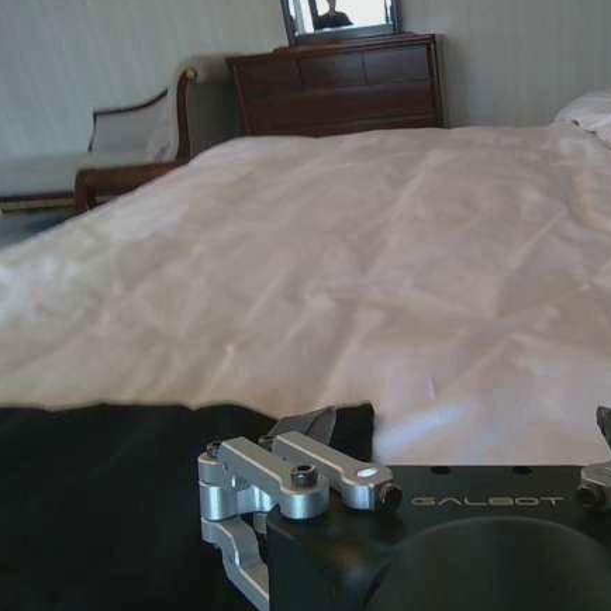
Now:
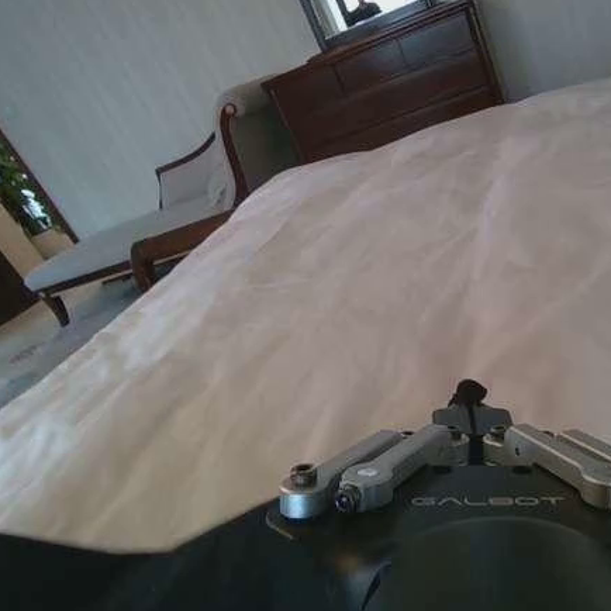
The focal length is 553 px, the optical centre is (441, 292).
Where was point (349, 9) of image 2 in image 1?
[319, 12]
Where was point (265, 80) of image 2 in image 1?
[230, 56]
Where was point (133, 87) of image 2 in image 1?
[89, 26]
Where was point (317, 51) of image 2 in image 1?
[285, 43]
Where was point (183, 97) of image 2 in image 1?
[141, 50]
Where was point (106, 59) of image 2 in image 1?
out of view
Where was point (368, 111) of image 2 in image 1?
[320, 109]
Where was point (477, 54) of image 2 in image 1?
[430, 84]
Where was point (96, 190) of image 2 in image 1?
[21, 116]
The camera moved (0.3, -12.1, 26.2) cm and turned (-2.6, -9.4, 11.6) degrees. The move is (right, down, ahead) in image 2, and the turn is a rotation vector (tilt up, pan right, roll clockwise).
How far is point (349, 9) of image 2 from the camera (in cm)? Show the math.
In image 1: (319, 12)
Lens distortion: small
With the camera's turn undone = (319, 12) rotated by (2.6, 9.4, -11.6) degrees = (354, 10)
Disparity in x = 354 - 349 = 5 px, too small to triangulate
Depth by eye ≈ 302.2 cm
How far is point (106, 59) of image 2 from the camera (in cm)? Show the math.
In image 1: out of view, so can't triangulate
Depth by eye ≈ 334.5 cm
